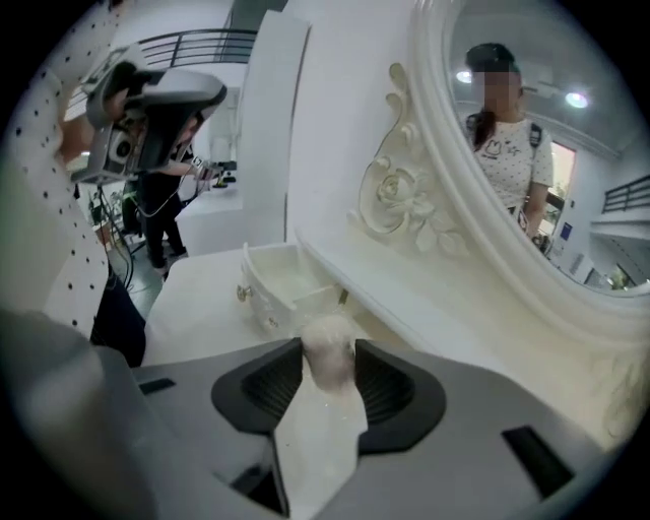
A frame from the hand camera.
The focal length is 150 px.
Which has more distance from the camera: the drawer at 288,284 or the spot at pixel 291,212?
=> The spot at pixel 291,212
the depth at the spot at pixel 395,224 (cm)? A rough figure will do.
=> 24 centimetres
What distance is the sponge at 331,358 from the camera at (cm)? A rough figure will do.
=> 10 centimetres
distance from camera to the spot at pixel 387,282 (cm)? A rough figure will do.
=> 20 centimetres
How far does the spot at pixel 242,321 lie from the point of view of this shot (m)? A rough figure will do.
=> 0.21 metres
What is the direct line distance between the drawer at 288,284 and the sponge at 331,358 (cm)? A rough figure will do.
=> 20 centimetres
